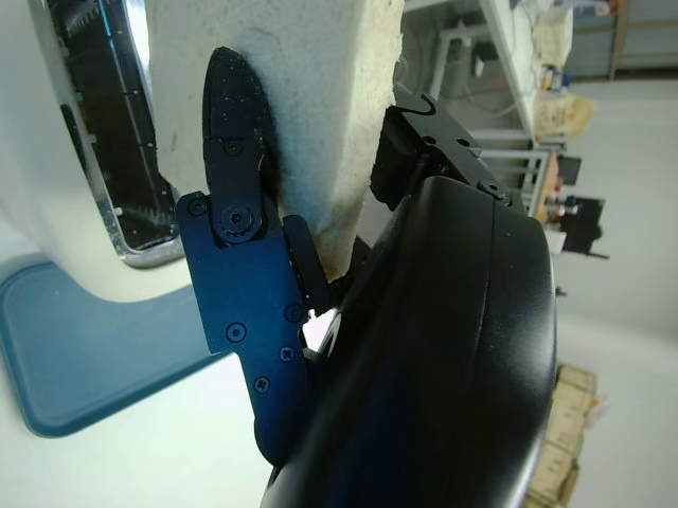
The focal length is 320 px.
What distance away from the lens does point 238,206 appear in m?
0.076

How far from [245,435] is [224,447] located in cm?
3.3

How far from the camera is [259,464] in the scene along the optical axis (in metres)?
0.491

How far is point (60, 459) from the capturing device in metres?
0.289

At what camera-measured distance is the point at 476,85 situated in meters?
2.617

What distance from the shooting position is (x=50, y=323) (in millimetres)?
268

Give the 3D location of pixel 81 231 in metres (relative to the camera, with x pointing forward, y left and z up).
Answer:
(0.140, 0.109, 0.008)

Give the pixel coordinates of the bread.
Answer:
(308, 94)

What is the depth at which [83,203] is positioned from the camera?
0.449 feet

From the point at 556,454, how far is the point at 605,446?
0.654m

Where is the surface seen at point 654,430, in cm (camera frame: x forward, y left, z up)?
(241.2, -260.3, -145.0)

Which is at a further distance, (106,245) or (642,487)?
(642,487)

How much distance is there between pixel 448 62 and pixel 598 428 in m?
3.191

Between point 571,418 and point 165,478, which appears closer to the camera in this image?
point 165,478

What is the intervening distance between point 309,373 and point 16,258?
0.295 m

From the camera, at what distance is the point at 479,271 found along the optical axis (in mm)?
69

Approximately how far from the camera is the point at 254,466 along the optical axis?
1.595 ft

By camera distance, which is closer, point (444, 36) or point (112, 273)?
point (112, 273)
